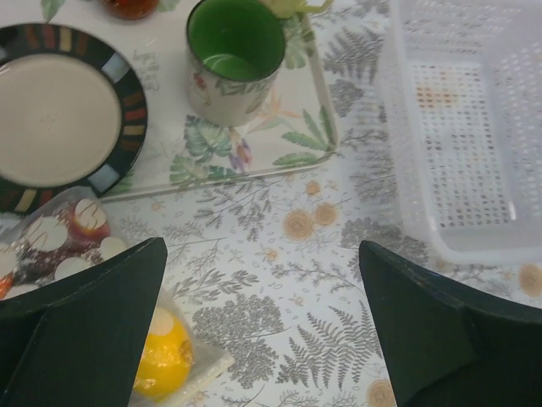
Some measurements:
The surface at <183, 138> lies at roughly 41.5 cm from the camera.
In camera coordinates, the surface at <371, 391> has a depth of 41.2 cm.
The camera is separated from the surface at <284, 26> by 47.5 cm.
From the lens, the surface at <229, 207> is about 41.8 cm away.
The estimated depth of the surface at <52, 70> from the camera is 38.6 cm.
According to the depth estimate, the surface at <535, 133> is 47.6 cm from the camera.
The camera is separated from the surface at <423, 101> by 50.4 cm.
